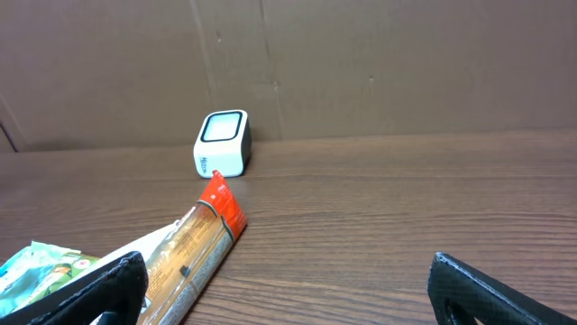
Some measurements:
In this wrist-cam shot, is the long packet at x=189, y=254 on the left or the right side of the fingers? left
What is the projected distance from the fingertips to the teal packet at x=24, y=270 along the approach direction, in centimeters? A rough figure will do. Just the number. 18
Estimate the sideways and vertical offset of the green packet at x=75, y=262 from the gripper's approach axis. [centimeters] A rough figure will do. 24 left, then 17 down
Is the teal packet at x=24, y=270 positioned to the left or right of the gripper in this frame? left
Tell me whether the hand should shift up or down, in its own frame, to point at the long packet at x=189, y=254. down
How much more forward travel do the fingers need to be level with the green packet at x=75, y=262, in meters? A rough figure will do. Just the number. 0.18
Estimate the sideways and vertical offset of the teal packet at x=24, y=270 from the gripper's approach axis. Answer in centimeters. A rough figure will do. 30 left, then 18 down
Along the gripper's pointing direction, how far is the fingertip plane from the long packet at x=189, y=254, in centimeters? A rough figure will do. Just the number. 16
